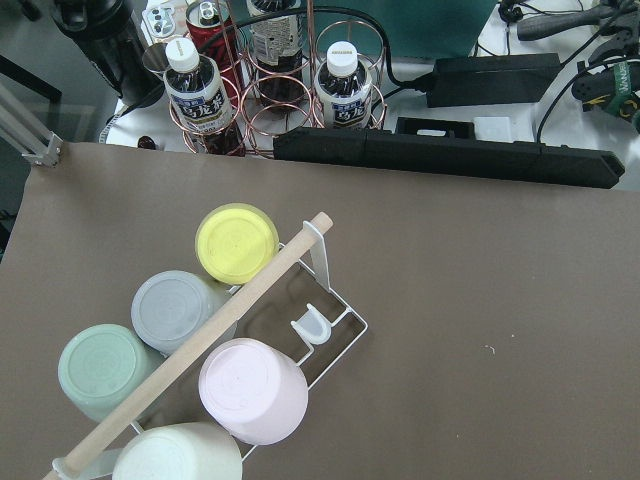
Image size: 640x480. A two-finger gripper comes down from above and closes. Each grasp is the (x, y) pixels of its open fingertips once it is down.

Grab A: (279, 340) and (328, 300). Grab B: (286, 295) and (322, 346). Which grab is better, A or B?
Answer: A

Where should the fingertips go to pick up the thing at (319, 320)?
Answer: [[294, 352], [333, 310]]

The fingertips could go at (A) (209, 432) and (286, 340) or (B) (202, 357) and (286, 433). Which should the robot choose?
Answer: A

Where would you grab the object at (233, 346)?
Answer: [[215, 436], [293, 347]]

